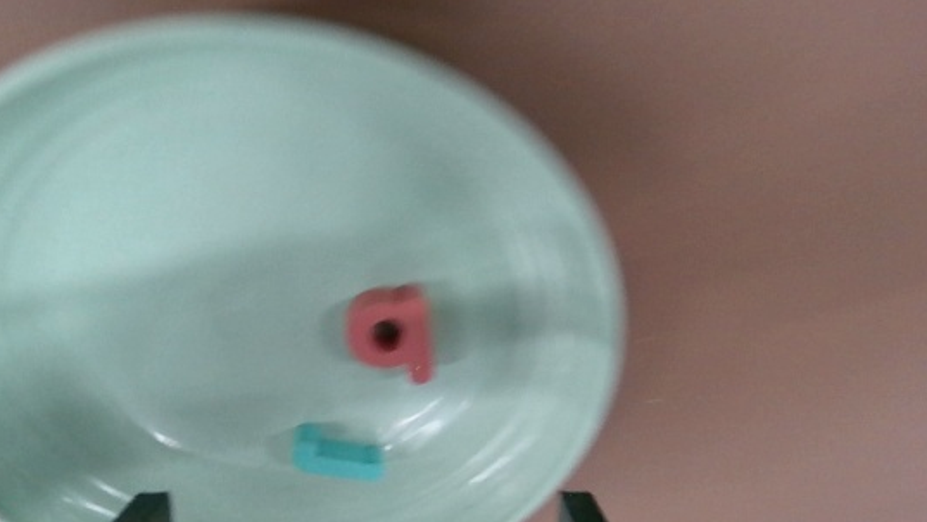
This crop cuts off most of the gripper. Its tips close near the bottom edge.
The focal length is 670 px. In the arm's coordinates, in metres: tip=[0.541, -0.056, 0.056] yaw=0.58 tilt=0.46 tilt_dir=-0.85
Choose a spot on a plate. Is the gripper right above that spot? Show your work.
Plate: at (113, 230)
Where the gripper would land: (363, 373)
Gap right in the picture ≈ -0.063 m
Gap up in the picture ≈ 0.056 m
Picture right, in the arm's axes = (cos(yaw), sin(yaw)) = (cos(0.58), sin(0.58)) = (0.836, 0.548)
Picture up, in the arm's axes = (-sin(yaw), cos(yaw)) = (-0.548, 0.836)
Move = gap right × picture right + gap up × picture up = -0.063 × (0.836, 0.548) + 0.056 × (-0.548, 0.836) = (-0.083, 0.012) m
New position = tip + move = (0.541, -0.056) + (-0.083, 0.012) = (0.458, -0.044) m
Length of the move = √((-0.083)² + 0.012²) = 0.084 m
Lined up (within 0.02 m)? 0.084 ≥ 0.02, so no
